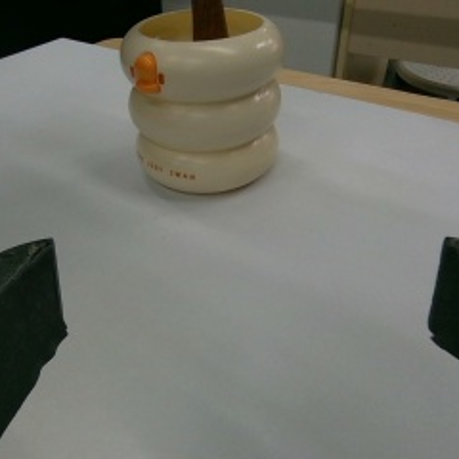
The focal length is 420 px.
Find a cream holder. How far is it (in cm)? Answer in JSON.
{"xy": [205, 90], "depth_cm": 23.7}
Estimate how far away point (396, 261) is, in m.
0.229
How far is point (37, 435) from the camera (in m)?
0.165
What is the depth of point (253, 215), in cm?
26.7
